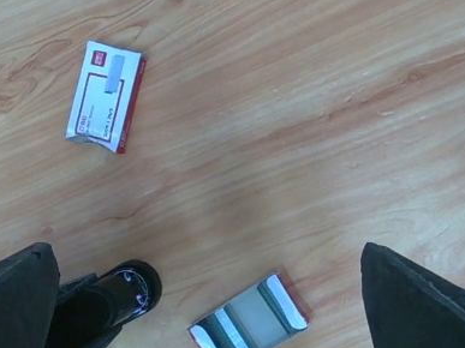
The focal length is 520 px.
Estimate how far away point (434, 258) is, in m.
0.312
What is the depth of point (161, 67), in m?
0.345
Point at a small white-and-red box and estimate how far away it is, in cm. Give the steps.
Pixel: (113, 65)
Edge pixels: (94, 143), (117, 48)
Span in the image = √((117 - 94)² + (143 - 48)²) = 98 px
Actual span ≈ 6.5 cm
Depth = focal length · actual span / span in the image = 520 · 6.5 / 98 = 34.5 cm
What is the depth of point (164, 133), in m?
0.345
